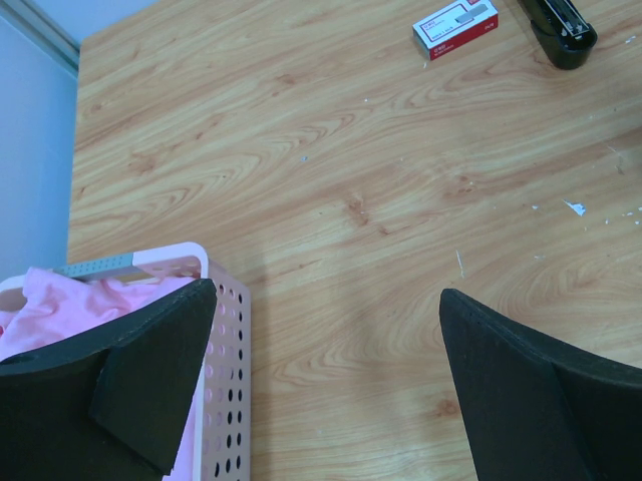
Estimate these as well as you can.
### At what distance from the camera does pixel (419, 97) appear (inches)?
14.3in

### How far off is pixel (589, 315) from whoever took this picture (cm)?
26.3cm

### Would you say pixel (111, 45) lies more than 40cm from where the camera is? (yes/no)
yes

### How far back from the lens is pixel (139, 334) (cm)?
9.3cm

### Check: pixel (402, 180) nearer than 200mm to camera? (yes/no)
no

